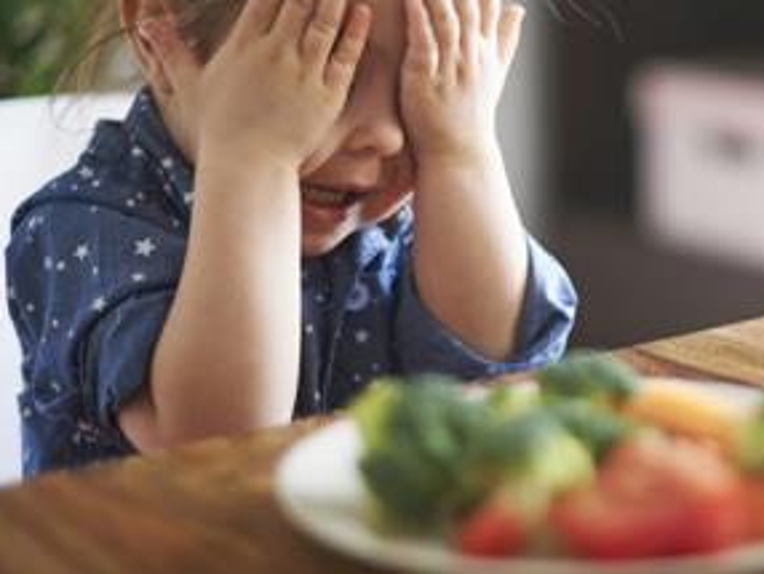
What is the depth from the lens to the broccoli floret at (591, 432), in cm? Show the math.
Opposite edges: (549, 402), (606, 453)
Physical size across the view ≈ 2.7 cm
Apparent size = sqrt((606 - 549)^2 + (453 - 402)^2) = 76 px
Focal length ≈ 2270 px
Distance from the camera = focal length * physical size / apparent size = 2270 * 2.7 / 76 = 80.6 cm
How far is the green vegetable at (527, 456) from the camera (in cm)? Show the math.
Opposite edges: (463, 471), (594, 469)
Physical size across the view ≈ 4.3 cm
Apparent size = sqrt((594 - 463)^2 + (471 - 469)^2) = 131 px
Distance from the camera = focal length * physical size / apparent size = 2270 * 4.3 / 131 = 74.5 cm
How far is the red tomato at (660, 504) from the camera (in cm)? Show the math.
Opposite edges: (550, 514), (746, 500)
Physical size across the view ≈ 6.4 cm
Apparent size = sqrt((746 - 550)^2 + (514 - 500)^2) = 196 px
Distance from the camera = focal length * physical size / apparent size = 2270 * 6.4 / 196 = 74.1 cm
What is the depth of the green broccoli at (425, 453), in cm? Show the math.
Opposite edges: (416, 375), (417, 533)
Physical size across the view ≈ 5.4 cm
Apparent size = sqrt((417 - 416)^2 + (533 - 375)^2) = 158 px
Distance from the camera = focal length * physical size / apparent size = 2270 * 5.4 / 158 = 77.6 cm
